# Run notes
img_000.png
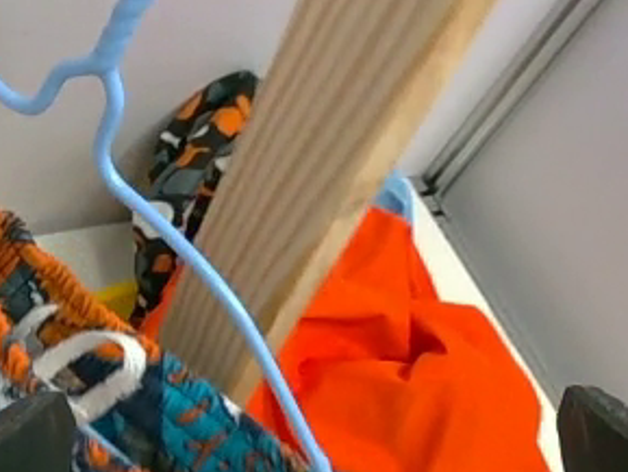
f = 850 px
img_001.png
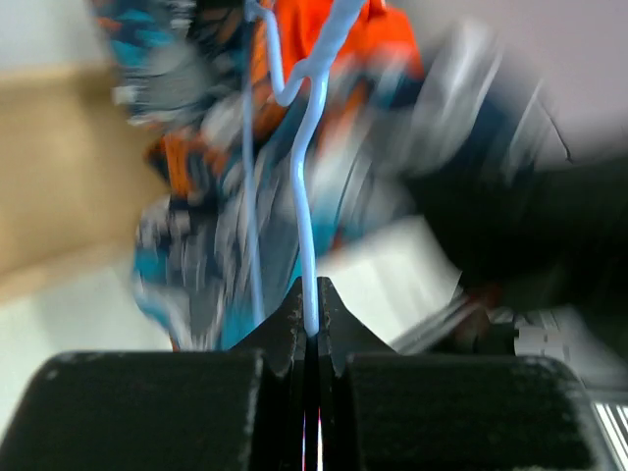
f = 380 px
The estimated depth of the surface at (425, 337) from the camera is 65.1 cm.
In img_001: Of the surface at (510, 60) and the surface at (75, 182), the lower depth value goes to the surface at (75, 182).
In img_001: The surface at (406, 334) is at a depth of 63.5 cm.
